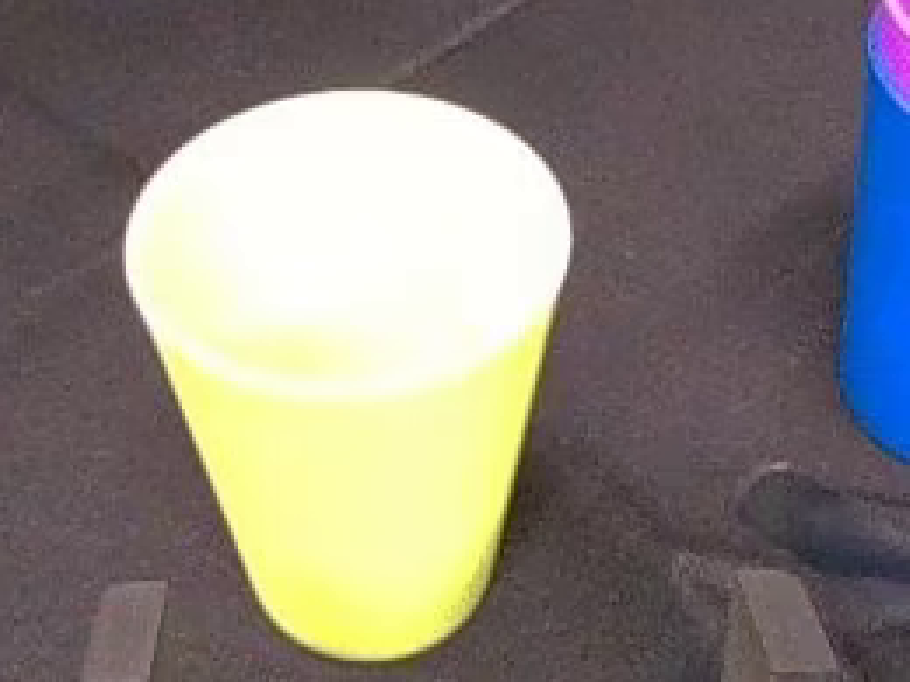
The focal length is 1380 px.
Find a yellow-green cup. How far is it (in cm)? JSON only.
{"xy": [344, 260], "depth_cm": 23.3}
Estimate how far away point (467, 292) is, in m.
0.228
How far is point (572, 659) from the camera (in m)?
0.235
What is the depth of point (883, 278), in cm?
24.3
